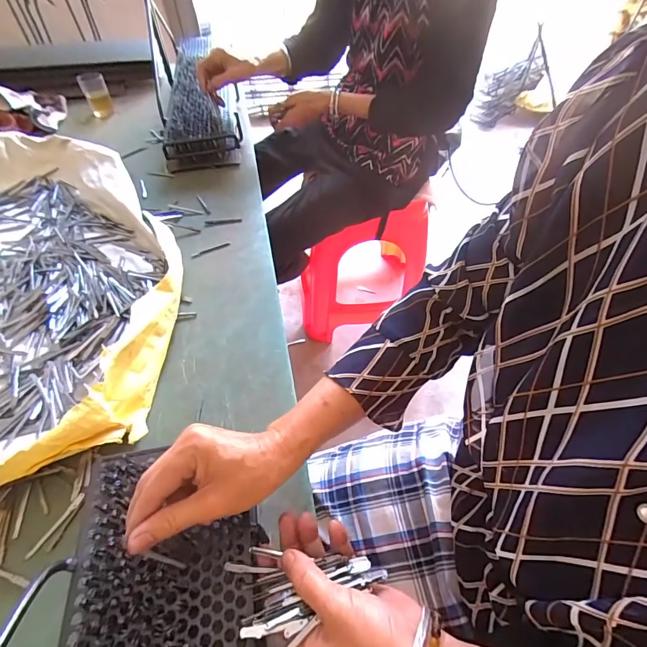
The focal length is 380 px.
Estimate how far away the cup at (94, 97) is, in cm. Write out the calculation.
Opposite edges: (87, 72), (105, 118)
True size ≈ 12.5 cm
Size in the image = √((105 − 87)² + (118 − 72)²) = 49 px
Depth = focal length × true size / size in the image = 380 × 12.5 / 49 = 96.9 cm
